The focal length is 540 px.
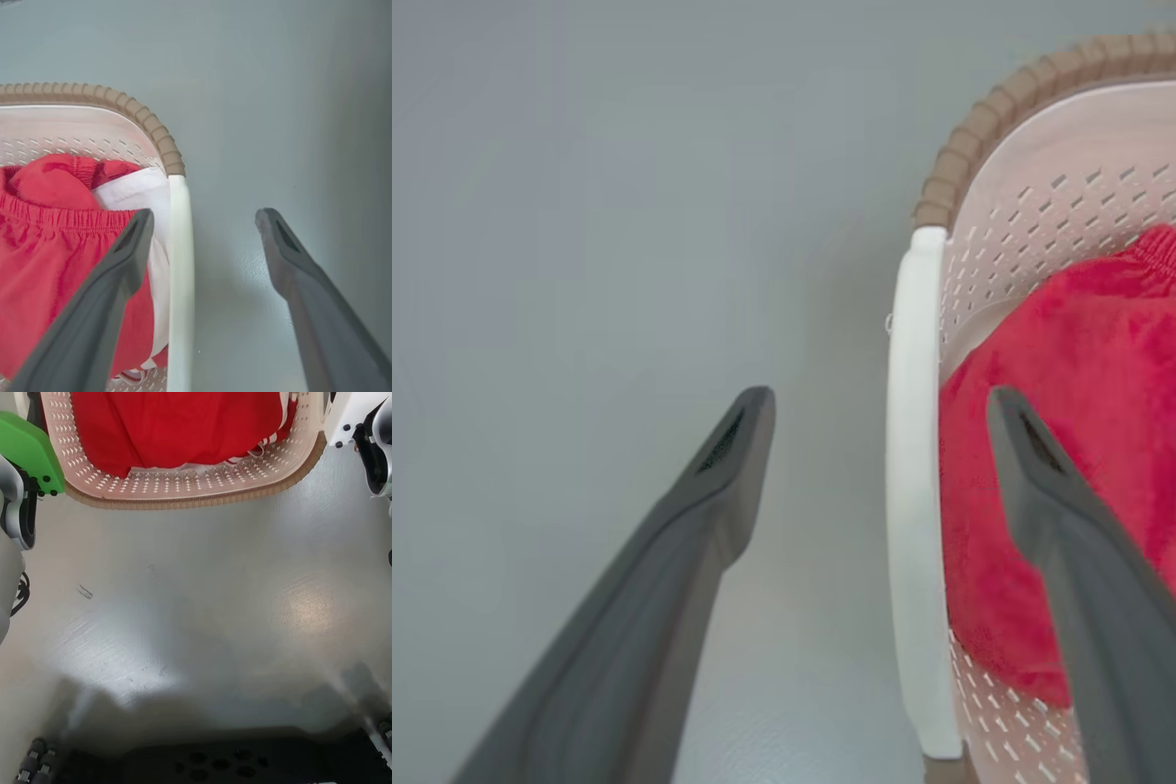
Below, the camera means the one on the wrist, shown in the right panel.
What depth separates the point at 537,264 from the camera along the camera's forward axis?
11.42 inches

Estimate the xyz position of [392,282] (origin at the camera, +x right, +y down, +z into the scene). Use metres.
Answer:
(-0.202, -0.057, 0.300)

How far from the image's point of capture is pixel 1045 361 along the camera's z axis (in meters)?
0.183

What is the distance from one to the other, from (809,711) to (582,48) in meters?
0.364

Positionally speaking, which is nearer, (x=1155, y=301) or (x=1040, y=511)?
(x=1040, y=511)

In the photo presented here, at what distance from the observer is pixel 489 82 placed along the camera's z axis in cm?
30.8

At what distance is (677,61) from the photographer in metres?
0.294

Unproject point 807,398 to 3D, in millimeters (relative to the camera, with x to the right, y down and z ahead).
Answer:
(12, 3, 262)

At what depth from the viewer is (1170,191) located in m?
0.160

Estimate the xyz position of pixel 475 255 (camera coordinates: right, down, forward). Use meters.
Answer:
(-0.159, -0.071, 0.295)

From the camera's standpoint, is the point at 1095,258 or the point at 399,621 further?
the point at 399,621

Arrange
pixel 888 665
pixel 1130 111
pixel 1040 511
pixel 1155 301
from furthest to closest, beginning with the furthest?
pixel 888 665
pixel 1155 301
pixel 1130 111
pixel 1040 511

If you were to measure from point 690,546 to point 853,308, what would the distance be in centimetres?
20.3

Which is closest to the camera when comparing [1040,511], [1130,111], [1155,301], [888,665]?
[1040,511]

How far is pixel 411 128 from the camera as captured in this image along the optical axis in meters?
0.311

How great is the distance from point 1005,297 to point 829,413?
0.329 ft

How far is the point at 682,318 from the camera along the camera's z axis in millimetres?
276

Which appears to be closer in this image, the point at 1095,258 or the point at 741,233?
the point at 1095,258

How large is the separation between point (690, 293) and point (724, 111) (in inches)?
4.05

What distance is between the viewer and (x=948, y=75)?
271 mm

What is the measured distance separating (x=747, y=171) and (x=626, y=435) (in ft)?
0.486

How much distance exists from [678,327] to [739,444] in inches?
7.46

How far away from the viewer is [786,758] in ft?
0.799
